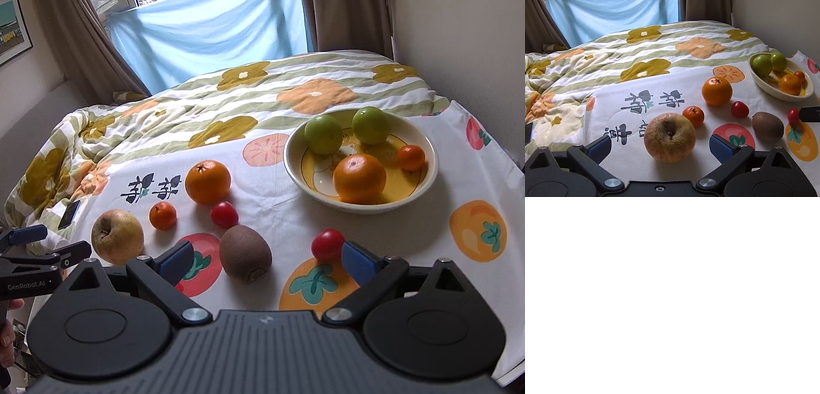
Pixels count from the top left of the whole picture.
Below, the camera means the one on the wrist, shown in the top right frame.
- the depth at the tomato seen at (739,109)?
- 0.27 metres from the camera.
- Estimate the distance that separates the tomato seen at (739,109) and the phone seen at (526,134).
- Around 0.82 metres.
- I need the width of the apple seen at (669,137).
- Best guess: 0.07 metres.
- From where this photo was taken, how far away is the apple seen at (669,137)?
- It's about 0.20 metres away.
